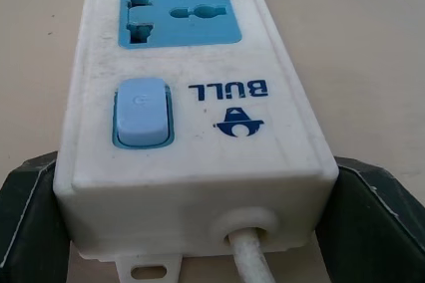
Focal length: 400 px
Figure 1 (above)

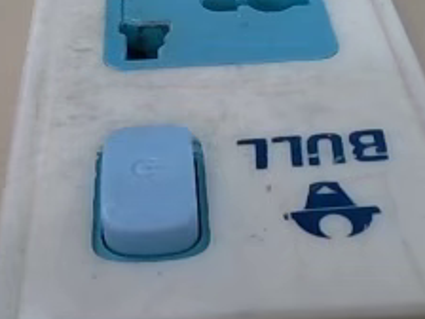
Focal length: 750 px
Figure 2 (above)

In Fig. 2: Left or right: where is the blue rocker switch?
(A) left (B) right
A
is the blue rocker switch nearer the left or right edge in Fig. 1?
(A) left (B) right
A
